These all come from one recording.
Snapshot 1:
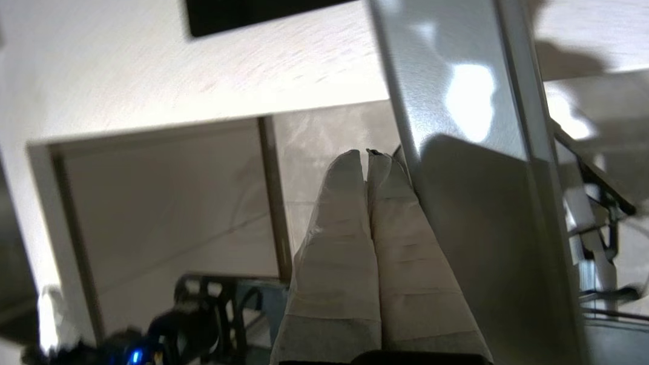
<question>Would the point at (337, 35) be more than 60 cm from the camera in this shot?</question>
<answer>No.</answer>
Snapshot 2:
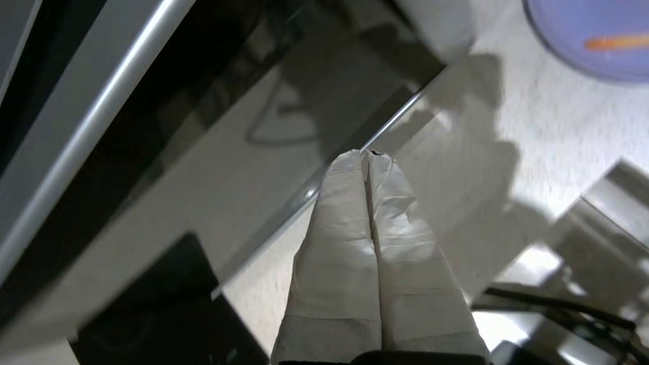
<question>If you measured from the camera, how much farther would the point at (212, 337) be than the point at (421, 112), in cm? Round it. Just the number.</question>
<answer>10</answer>
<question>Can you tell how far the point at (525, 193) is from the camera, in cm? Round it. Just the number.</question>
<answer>34</answer>
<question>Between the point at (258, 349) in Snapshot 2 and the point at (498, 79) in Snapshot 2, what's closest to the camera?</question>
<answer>point at (498, 79) in Snapshot 2</answer>
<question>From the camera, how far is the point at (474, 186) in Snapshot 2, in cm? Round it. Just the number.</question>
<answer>36</answer>
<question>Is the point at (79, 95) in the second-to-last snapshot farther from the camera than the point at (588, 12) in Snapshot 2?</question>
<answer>Yes.</answer>
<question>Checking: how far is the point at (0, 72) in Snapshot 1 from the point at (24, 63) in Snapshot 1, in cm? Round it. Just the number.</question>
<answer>9</answer>
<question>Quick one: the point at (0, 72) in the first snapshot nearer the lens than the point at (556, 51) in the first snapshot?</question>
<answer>No.</answer>
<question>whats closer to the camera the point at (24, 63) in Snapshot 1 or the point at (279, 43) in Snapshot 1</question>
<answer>point at (279, 43) in Snapshot 1</answer>
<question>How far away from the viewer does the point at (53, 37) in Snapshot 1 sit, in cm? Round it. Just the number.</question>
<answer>61</answer>
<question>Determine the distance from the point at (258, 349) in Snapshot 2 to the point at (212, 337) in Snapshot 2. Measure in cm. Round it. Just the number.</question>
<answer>7</answer>
